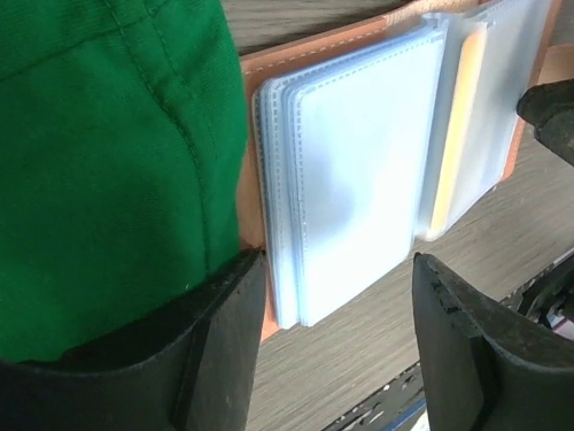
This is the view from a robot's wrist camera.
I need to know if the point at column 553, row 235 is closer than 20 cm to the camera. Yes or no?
no
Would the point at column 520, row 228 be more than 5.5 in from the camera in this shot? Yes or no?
yes
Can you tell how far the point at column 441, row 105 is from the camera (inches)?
The point at column 441, row 105 sits about 6.3 in away.
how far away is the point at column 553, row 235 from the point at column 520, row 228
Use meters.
They're about 0.086 m apart.
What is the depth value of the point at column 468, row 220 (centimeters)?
25.0 cm, roughly.
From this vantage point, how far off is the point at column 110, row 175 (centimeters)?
That's 9.8 cm.
